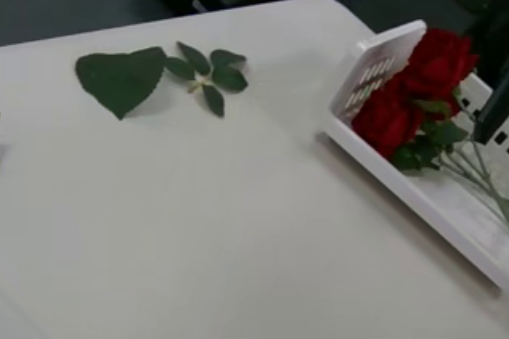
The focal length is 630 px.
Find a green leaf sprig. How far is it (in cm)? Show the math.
Position in the image: (222, 69)
Edges: (178, 43), (238, 92)
Apparent size = sqrt((238 - 178)^2 + (92 - 43)^2) = 77 px
True size: about 8.9 cm
Distance = focal length * true size / apparent size = 630 * 8.9 / 77 = 72.8 cm
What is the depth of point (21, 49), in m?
0.587
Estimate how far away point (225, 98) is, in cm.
72.5
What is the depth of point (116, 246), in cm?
50.1
